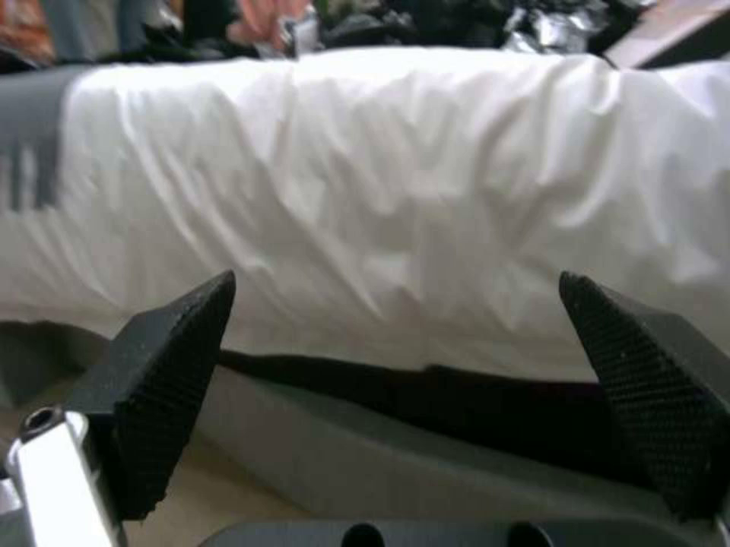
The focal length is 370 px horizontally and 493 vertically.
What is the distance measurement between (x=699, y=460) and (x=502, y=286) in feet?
0.788

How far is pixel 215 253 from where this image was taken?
452 millimetres

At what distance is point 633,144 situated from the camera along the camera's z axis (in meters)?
0.264

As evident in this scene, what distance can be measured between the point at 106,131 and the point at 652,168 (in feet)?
2.040

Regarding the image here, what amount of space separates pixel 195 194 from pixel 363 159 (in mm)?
235

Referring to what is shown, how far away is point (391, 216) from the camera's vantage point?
0.341m

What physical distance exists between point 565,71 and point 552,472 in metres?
0.291

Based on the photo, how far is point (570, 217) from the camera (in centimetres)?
27.7

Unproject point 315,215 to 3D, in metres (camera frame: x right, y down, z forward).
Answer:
(-0.053, -0.046, 0.378)

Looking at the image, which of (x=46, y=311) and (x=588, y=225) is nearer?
(x=588, y=225)

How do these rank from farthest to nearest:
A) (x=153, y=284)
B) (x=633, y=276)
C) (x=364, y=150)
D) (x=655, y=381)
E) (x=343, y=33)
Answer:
(x=343, y=33) → (x=153, y=284) → (x=364, y=150) → (x=633, y=276) → (x=655, y=381)

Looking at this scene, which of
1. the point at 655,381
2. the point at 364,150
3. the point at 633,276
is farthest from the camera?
the point at 364,150

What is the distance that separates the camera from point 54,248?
576mm

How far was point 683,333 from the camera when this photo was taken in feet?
0.285

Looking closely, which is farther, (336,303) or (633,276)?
(336,303)

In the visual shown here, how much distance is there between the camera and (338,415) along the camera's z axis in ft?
1.589

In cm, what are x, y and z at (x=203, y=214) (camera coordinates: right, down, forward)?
(-20.0, -5.6, 45.3)

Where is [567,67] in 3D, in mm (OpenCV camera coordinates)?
(159, -124, 296)

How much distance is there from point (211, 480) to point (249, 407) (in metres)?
0.185

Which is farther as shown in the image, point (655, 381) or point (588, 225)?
point (588, 225)

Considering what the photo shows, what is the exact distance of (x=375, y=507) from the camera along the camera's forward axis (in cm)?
48.7

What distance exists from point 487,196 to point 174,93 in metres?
0.409

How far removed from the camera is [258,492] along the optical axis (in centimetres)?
66.5
